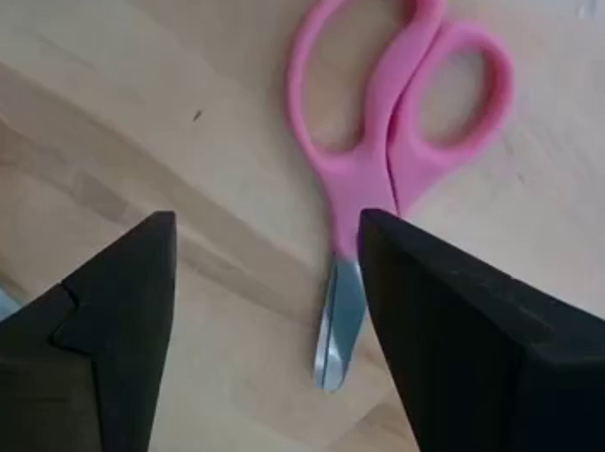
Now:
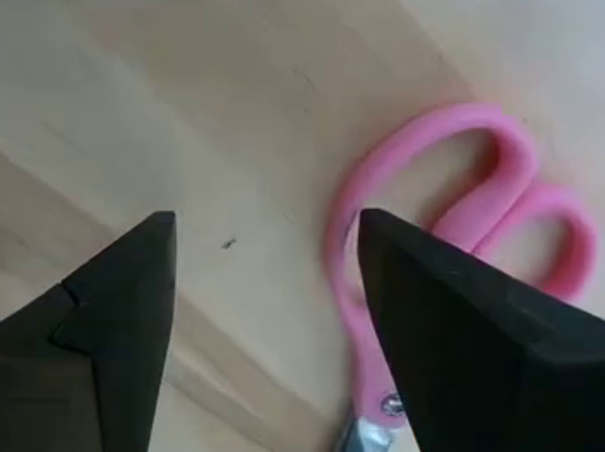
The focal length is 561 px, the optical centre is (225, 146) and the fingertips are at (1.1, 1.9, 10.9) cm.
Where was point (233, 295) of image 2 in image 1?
[212, 164]
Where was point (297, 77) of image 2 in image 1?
out of view
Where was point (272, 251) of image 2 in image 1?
[237, 117]
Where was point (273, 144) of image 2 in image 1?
[221, 22]
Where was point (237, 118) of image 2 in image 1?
[187, 6]
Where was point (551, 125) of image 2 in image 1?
out of view
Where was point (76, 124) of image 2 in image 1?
[62, 33]
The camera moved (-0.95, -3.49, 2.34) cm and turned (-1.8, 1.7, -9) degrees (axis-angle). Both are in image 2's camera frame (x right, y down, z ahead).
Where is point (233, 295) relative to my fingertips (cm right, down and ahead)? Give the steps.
Match in image 1: (212, 164)
Lens distortion: small
With the camera's turn undone = (212, 164) rotated by (1.8, -1.7, 9) degrees = (194, 143)
Shift in y = 143 - 295 = -152 px
Pixels from centre = 143 - 146 = -3 px
Depth = (focal length × move down - pixels from centre × move ahead) / shift = (561 × (-3.49) - (-3) × 2.34) / (-152) = (-1957.89 - (-7.02)) / (-152) = -1950.87 / (-152) = 12.8 cm
Right of the camera = (x - centre x) × depth / focal length = (233 - 225) × 12.8 / 561 = 0.2 cm
Down from the camera = (y - centre y) × depth / focal length = (295 - 146) × 12.8 / 561 = 3.4 cm
Offset = (right, down, depth) - fingertips = (0.2, 3.4, 12.8) - (1.1, 1.9, 10.9) = (-0.9, 1.5, 1.9) cm
Would closing now pinch that exact spot? no
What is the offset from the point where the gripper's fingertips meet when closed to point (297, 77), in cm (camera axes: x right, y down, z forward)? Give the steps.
Match in image 1: out of view, so can't triangulate
Depth by eye ≈ 10.7 cm
Right of the camera = (x - centre x) × depth / focal length = (297 - 225) × 10.7 / 561 = 1.4 cm
Down from the camera = (y - centre y) × depth / focal length = (77 - 146) × 10.7 / 561 = -1.3 cm
Offset = (right, down, depth) - fingertips = (1.4, -1.3, 10.7) - (1.1, 1.9, 10.9) = (0.3, -3.2, -0.2) cm
Would closing now pinch that exact spot? no
